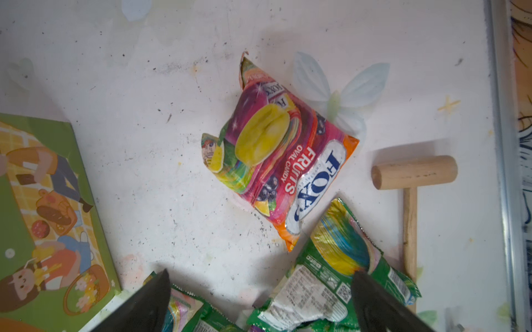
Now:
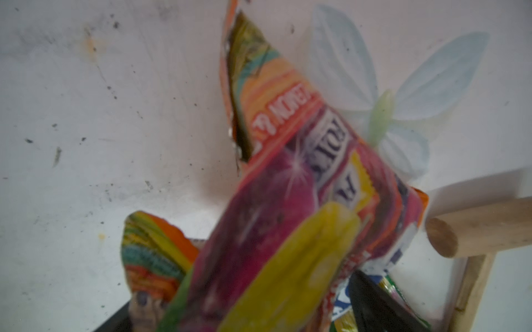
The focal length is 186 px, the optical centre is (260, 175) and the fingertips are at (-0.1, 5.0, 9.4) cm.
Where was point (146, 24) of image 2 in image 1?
[219, 60]
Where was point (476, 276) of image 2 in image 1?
[408, 210]
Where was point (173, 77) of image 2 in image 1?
[227, 82]
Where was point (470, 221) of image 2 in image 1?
[390, 164]
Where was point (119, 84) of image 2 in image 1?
[203, 85]
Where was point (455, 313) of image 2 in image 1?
[404, 248]
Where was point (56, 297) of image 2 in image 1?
[148, 199]
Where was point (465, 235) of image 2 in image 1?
[385, 170]
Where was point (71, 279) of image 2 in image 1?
[158, 188]
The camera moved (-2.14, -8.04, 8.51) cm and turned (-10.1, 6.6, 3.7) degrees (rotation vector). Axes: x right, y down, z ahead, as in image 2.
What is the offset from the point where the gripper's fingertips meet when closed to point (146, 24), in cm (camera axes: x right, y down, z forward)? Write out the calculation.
In image 1: (219, 60)
Lens distortion: small
Without the rotation = (219, 60) rotated by (10.1, -6.6, -3.7) degrees = (178, 7)
Shift in x = 178 - 146 = 32 px
Pixels from centre = 178 - 260 = -82 px
Depth = (focal length × move right - pixels from centre × move ahead) / shift = (186 × (-2.14) - (-82) × 8.51) / 32 = (-398.04 - (-697.82)) / 32 = 299.78 / 32 = 9.4 cm
Right of the camera ≈ -5.7 cm
Down from the camera ≈ -7.2 cm
From the fingertips = (right, down, depth) - fingertips = (-5.7, -7.2, 9.4) - (-0.1, 5.0, 9.4) = (-5.6, -12.2, 0.0) cm
Between the fingers? no
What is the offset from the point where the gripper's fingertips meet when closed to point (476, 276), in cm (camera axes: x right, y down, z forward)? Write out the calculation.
In image 1: (408, 210)
Lens distortion: small
Without the rotation = (408, 210) rotated by (10.1, -6.6, -3.7) degrees = (375, 167)
Shift in y = 167 - 276 = -109 px
Pixels from centre = 167 - 175 = -8 px
Depth = (focal length × move down - pixels from centre × move ahead) / shift = (186 × (-8.04) - (-8) × 8.51) / (-109) = (-1495.44 - (-68.08)) / (-109) = -1427.36 / (-109) = 13.1 cm
Right of the camera ≈ 15.3 cm
Down from the camera ≈ 6.6 cm
From the fingertips = (right, down, depth) - fingertips = (15.3, 6.6, 13.1) - (-0.1, 5.0, 9.4) = (15.4, 1.6, 3.7) cm
Between the fingers? no
